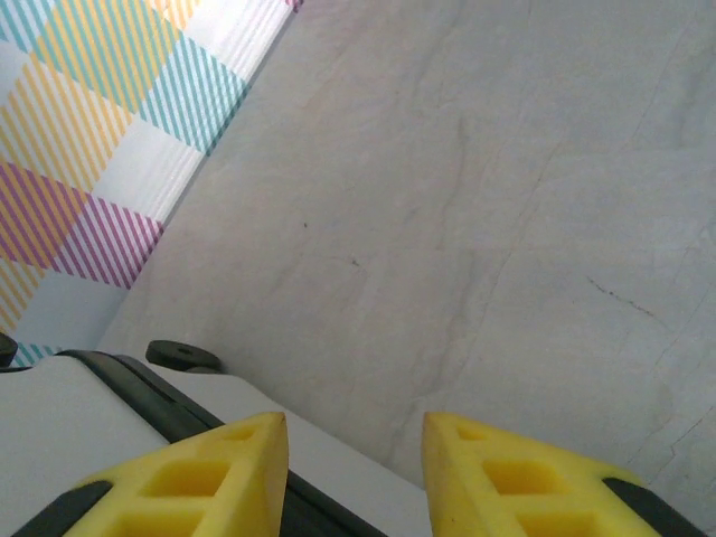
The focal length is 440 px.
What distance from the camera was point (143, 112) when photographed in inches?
16.22

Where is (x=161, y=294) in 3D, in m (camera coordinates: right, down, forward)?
(-0.193, 0.025, 0.445)

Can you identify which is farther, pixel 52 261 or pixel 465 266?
pixel 52 261

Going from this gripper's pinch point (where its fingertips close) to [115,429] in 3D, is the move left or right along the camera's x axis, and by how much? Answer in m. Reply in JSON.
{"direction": "left", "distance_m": 0.101}

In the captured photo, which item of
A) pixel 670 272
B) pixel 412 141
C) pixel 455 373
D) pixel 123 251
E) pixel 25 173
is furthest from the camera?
pixel 123 251

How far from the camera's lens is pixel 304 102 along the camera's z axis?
398 mm

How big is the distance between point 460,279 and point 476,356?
0.048 m

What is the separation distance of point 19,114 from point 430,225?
0.343 metres

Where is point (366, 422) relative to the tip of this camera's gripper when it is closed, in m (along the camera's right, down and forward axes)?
(0.009, 0.063, 0.190)

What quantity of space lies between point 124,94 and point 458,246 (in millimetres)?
330

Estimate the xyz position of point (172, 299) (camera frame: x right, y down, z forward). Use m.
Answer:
(-0.176, 0.029, 0.432)

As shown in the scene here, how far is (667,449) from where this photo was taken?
0.197 m

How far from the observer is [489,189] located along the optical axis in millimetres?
277

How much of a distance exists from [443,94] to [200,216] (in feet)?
0.858

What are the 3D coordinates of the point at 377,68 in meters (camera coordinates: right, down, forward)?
(0.021, -0.165, 0.359)

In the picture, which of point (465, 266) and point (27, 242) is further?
point (27, 242)

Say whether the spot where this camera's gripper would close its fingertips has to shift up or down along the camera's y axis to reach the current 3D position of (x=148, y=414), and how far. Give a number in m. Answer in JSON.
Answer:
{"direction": "down", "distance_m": 0.029}

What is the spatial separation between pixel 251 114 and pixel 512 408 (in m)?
0.359

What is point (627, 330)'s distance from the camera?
217 mm

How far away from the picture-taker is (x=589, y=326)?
22.7 centimetres

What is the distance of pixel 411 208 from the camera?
30.6 centimetres

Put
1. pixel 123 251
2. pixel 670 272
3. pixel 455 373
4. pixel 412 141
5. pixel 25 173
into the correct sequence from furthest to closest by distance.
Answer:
1. pixel 123 251
2. pixel 25 173
3. pixel 412 141
4. pixel 455 373
5. pixel 670 272

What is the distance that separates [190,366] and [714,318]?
32.5 cm

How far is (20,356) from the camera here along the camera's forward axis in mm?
451

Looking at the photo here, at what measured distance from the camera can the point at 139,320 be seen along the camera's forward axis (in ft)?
1.494

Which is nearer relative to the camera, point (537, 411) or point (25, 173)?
point (537, 411)

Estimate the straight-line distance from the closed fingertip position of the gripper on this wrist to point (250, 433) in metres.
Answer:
0.024
